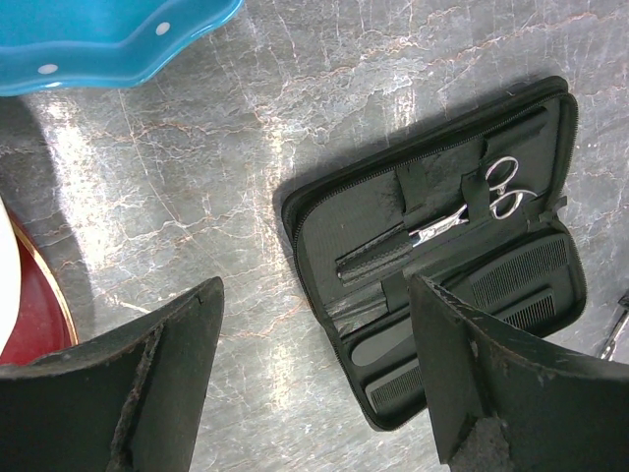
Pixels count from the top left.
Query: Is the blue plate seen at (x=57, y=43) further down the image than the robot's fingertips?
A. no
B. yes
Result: A
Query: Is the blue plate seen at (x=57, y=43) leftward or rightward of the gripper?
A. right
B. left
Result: B
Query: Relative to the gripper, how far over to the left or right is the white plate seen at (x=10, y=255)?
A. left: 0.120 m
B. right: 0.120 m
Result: A
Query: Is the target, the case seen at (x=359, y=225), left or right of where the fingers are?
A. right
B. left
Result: A
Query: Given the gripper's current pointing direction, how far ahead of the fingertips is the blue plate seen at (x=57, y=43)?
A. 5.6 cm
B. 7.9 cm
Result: B
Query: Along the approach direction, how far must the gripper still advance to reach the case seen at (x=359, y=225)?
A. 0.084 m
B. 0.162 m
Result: A
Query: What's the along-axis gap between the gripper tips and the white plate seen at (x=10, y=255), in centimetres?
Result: 0.9 cm.
